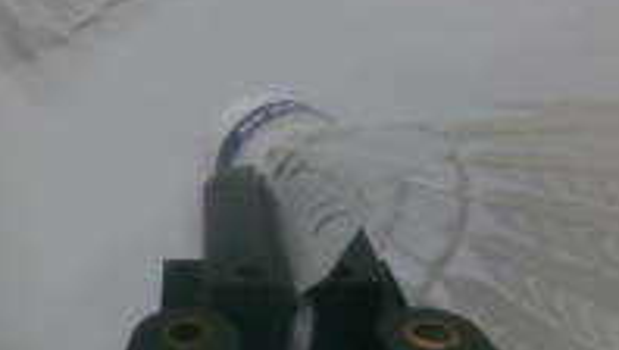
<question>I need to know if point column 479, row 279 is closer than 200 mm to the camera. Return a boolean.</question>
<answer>true</answer>
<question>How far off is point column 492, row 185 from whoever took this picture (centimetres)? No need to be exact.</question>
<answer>It's roughly 13 cm from the lens.</answer>
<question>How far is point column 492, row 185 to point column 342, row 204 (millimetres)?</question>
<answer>About 48 mm apart.</answer>
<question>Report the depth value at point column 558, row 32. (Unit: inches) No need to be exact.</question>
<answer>Around 7 in.</answer>
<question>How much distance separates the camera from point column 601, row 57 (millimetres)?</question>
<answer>171 mm, roughly.</answer>
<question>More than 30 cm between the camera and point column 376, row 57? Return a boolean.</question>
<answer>false</answer>
